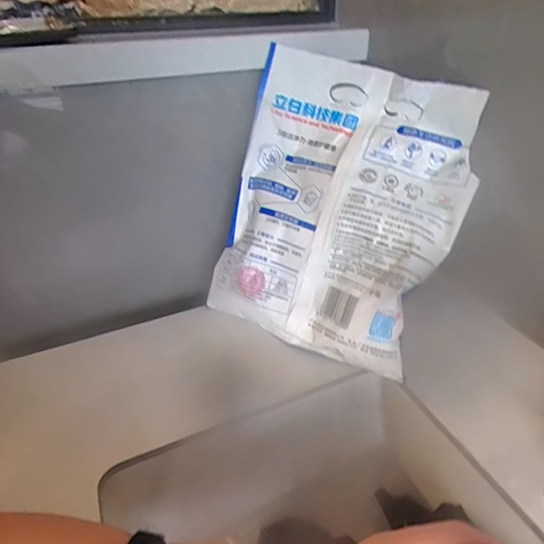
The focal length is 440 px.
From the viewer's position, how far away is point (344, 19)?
589 millimetres

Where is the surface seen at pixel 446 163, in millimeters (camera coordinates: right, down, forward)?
(181, -112, 453)

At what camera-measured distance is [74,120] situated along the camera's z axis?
510 millimetres

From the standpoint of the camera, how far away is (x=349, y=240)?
1.494ft

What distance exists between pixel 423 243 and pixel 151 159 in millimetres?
404

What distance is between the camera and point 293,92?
0.501 m

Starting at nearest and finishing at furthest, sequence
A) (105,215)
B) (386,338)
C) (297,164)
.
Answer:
(386,338), (297,164), (105,215)

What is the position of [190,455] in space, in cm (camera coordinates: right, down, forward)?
(-7.6, 17.1, 40.8)

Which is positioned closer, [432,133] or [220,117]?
[432,133]

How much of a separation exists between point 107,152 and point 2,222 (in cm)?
15.8

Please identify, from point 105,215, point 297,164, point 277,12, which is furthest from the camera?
point 105,215

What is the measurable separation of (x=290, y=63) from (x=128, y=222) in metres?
0.377

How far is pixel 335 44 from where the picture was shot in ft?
1.758

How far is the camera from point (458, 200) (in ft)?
1.428

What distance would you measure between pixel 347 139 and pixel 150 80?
0.723 feet

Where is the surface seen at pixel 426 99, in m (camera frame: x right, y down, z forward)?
(0.159, -0.177, 0.450)

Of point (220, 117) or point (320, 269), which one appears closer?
point (320, 269)

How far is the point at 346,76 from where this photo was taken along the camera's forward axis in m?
0.482

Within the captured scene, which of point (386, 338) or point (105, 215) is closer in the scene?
point (386, 338)

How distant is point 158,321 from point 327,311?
21.1cm

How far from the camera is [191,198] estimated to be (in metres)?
0.727

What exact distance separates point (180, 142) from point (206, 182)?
0.316ft

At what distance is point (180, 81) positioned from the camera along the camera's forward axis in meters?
0.480
